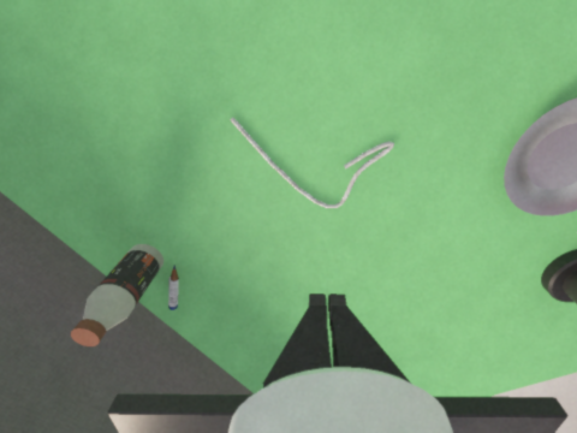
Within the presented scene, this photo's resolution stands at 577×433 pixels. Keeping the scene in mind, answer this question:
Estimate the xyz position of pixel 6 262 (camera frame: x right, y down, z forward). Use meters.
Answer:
(-0.453, 0.075, 0.514)

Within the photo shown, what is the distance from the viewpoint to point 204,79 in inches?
13.05

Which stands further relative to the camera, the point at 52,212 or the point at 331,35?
the point at 52,212

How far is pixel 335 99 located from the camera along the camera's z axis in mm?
329

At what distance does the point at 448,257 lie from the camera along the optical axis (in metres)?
0.425

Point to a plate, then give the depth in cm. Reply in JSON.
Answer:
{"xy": [575, 154], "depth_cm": 33.3}

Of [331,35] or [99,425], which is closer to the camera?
[331,35]

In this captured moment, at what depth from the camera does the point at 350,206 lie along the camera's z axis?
39.5 centimetres

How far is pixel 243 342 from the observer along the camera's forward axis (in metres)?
0.552

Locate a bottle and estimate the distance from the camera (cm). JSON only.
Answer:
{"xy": [118, 294], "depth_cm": 37.4}

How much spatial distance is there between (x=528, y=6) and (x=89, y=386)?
0.783 meters

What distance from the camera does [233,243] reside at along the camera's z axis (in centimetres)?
44.0

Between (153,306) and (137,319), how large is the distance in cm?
17.6

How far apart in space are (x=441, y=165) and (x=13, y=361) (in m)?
0.657

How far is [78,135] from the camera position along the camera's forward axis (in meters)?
0.376

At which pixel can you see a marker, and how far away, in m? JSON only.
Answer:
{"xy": [173, 290], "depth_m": 0.478}

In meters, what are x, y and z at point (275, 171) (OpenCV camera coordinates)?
(-0.014, -0.057, 0.378)

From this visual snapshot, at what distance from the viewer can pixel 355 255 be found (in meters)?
0.435

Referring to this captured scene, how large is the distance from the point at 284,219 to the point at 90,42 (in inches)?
11.23
